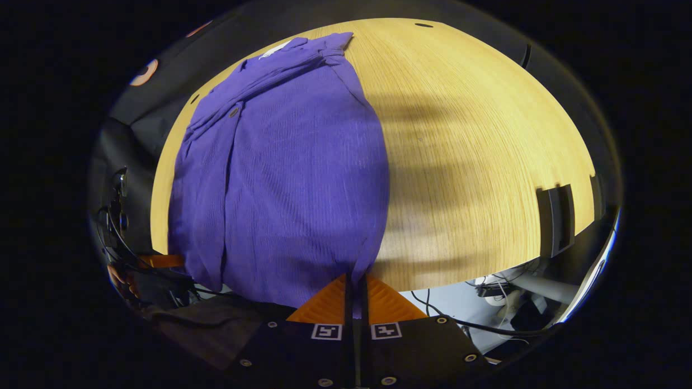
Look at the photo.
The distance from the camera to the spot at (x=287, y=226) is 15 cm.
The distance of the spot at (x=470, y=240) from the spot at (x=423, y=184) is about 7 cm.
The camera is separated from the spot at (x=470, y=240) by 11 cm.
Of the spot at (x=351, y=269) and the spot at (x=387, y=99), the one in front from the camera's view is the spot at (x=351, y=269).
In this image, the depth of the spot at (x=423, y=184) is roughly 13 cm.
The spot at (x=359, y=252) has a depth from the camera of 13 cm.
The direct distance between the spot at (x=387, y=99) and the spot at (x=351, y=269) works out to 19 cm.
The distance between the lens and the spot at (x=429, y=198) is 13 cm.
